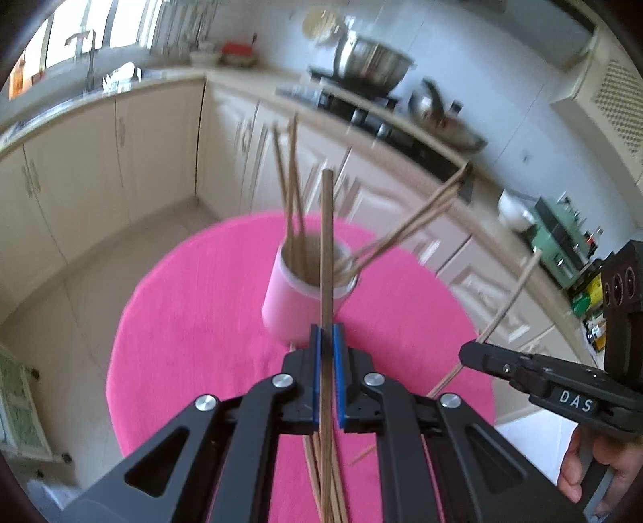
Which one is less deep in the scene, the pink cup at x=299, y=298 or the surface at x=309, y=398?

The surface at x=309, y=398.

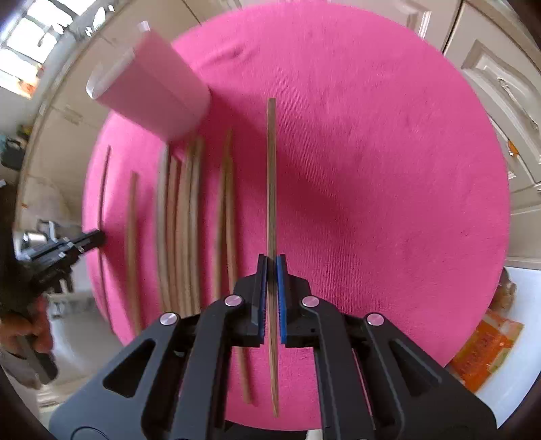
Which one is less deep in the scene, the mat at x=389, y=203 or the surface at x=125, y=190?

The mat at x=389, y=203.

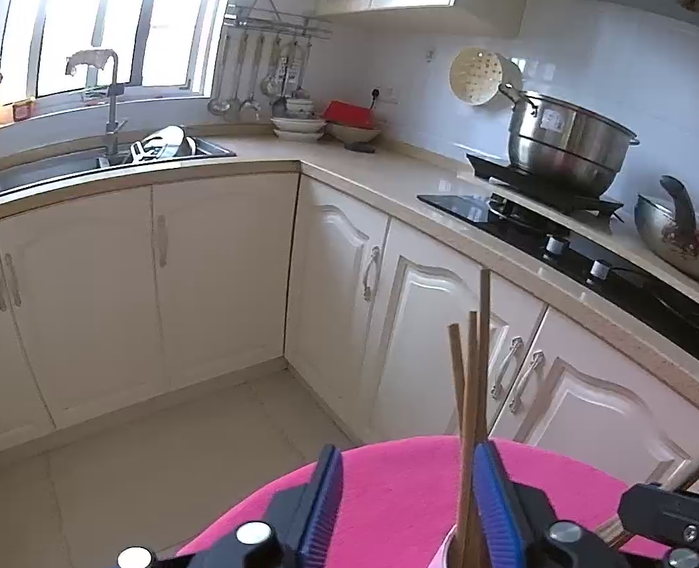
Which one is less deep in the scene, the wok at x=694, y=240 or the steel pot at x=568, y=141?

The wok.

